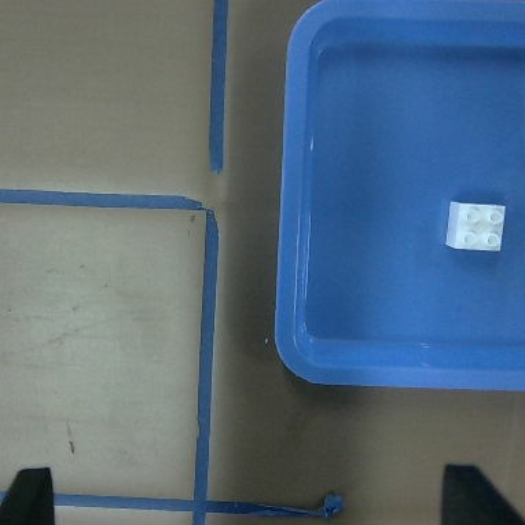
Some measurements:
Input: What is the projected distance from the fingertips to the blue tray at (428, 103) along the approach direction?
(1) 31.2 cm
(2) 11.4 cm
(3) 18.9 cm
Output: 1
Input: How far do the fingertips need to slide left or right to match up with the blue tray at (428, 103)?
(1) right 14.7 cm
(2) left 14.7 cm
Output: 1
